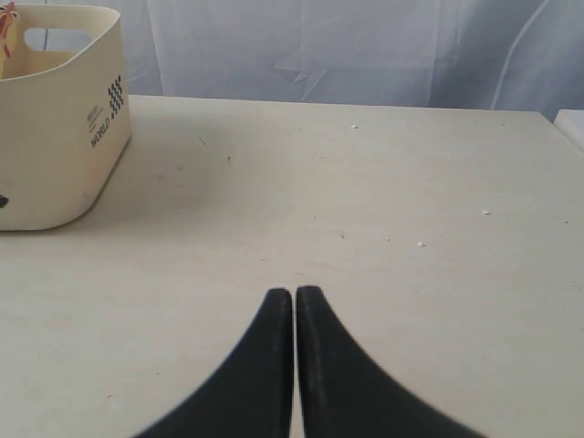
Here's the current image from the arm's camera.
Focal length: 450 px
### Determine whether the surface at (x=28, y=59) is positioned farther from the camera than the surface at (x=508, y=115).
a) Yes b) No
b) No

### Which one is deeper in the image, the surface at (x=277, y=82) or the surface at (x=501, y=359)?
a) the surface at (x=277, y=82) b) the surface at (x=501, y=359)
a) the surface at (x=277, y=82)

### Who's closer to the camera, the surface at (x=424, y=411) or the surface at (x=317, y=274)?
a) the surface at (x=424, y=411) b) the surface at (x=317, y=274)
a) the surface at (x=424, y=411)

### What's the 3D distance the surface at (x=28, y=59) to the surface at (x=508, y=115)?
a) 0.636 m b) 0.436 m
a) 0.636 m

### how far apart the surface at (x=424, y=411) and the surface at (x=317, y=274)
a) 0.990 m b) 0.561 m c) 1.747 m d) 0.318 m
d) 0.318 m

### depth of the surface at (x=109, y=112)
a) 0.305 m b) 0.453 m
b) 0.453 m

